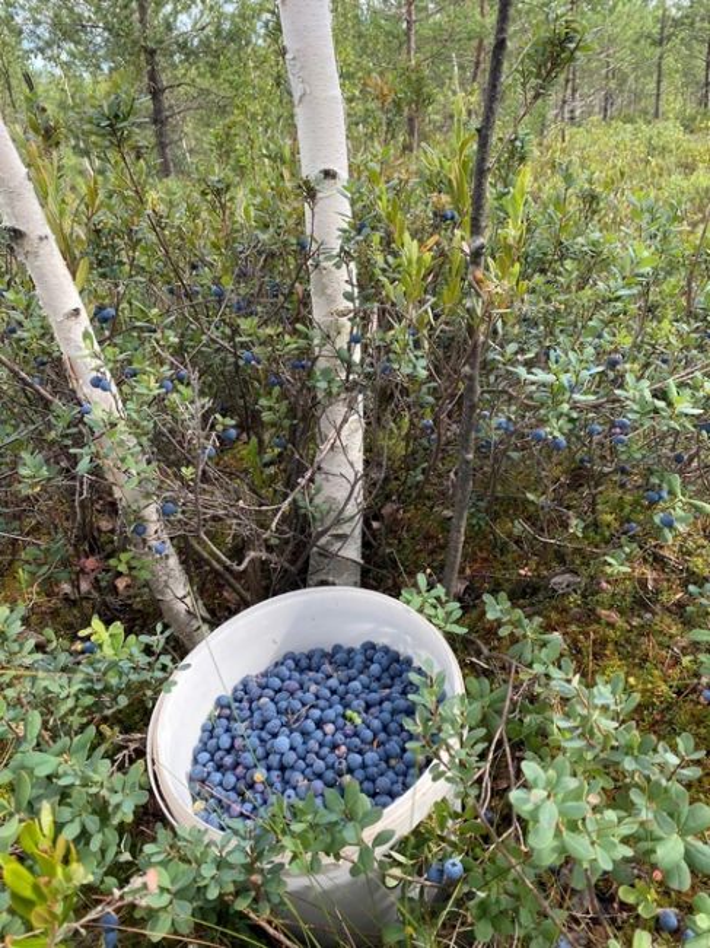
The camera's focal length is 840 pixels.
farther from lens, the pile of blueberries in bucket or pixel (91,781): The pile of blueberries in bucket.
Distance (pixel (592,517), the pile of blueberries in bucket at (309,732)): 0.34 meters.
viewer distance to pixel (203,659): 0.74 meters.
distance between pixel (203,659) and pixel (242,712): 0.06 meters.
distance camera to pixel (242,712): 0.75 meters.
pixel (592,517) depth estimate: 0.82 meters.
